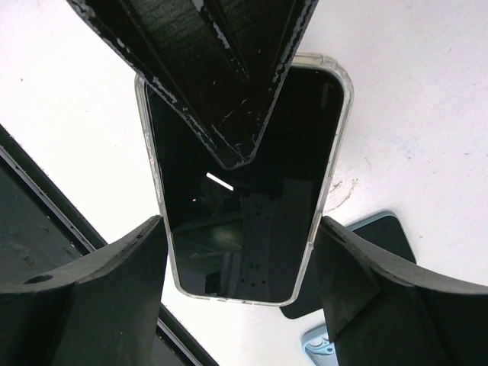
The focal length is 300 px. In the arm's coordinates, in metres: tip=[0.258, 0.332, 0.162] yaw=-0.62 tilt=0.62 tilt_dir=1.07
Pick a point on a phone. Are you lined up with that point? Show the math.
Phone: pixel (242, 223)
Spot straight below the gripper: (242, 220)
Error right in the picture: about 0.001 m
Error up in the picture: about 0.003 m
Picture right, in the arm's axes = (cos(yaw), sin(yaw)) = (cos(-0.62), sin(-0.62)) = (0.814, -0.581)
Picture up, in the arm's axes = (-sin(yaw), cos(yaw)) = (0.581, 0.814)
Move = error right * picture right + error up * picture up = 0.001 * (0.814, -0.581) + 0.003 * (0.581, 0.814) = (0.003, 0.002) m
New position = tip + move = (0.258, 0.332) + (0.003, 0.002) = (0.261, 0.334) m
Length of the move = sqrt(0.003^2 + 0.002^2) = 0.004 m
Lined up (within 0.02 m)? 0.004 < 0.02, so yes
